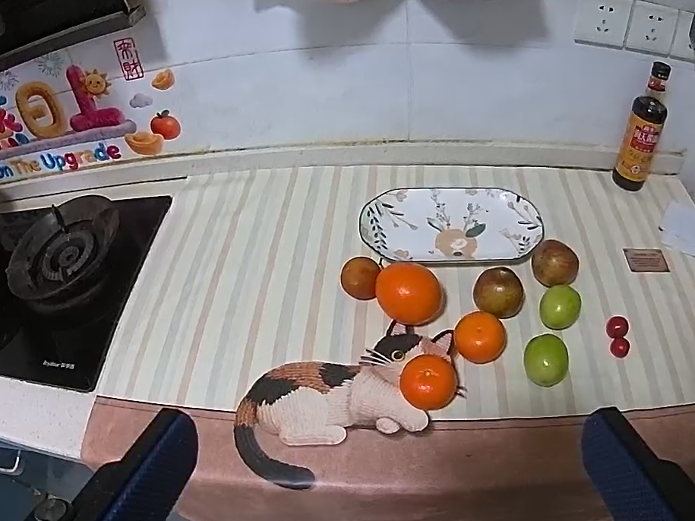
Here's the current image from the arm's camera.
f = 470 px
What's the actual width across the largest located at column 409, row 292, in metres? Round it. 0.08m
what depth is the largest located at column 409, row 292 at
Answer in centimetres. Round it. Estimated at 56cm.
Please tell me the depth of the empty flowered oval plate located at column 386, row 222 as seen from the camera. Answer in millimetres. Roughly 704mm.
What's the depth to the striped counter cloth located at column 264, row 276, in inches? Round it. Its depth is about 26in.
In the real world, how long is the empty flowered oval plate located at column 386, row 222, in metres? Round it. 0.28m, roughly.
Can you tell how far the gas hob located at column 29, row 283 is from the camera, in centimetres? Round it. That's 62cm.
